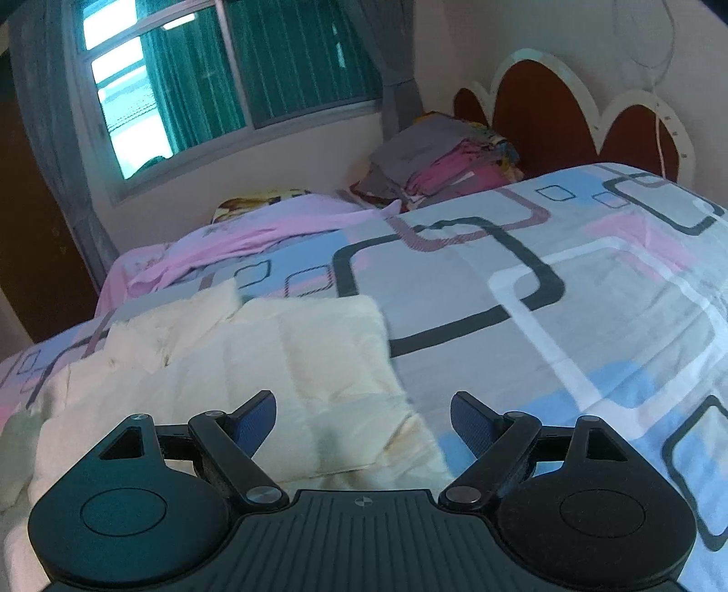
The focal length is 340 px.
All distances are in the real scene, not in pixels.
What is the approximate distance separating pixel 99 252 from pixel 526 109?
7.209 feet

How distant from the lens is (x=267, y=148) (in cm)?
155.7

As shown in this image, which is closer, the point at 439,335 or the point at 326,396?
the point at 326,396

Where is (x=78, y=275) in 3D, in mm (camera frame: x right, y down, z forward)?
(-1689, -228, 1448)

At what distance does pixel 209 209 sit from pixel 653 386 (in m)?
1.873

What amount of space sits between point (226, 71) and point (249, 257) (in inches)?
56.77

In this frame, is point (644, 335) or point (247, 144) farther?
point (247, 144)

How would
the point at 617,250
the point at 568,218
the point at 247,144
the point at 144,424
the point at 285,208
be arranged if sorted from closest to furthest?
the point at 144,424 < the point at 617,250 < the point at 568,218 < the point at 285,208 < the point at 247,144

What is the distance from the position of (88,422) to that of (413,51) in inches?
78.96

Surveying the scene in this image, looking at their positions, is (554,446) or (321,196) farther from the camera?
(321,196)

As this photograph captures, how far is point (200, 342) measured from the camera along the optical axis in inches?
13.02

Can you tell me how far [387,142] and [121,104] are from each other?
149.0 centimetres

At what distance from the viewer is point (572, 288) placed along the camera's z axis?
31.4cm

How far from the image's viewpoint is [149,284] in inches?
24.29

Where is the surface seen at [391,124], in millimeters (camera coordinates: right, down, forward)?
(133, -1017, 1611)

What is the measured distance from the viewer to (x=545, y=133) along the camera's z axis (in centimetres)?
107.0

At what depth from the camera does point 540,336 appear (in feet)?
0.900

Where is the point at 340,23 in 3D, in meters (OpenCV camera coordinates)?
(-0.138, -1.566, 1.317)

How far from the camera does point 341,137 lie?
163.0 centimetres

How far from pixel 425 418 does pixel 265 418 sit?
0.149 m

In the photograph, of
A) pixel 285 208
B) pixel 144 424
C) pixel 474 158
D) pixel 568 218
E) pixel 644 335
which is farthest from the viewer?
pixel 474 158

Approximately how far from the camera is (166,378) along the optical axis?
29.9cm

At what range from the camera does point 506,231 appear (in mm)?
436
